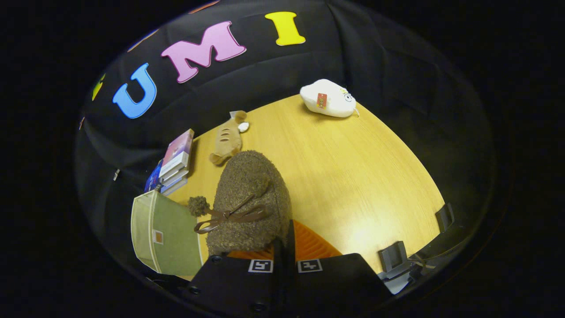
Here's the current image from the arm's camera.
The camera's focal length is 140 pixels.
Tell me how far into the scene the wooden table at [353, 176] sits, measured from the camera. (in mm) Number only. 322
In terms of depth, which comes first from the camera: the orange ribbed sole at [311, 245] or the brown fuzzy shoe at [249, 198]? orange ribbed sole
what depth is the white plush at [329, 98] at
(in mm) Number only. 364
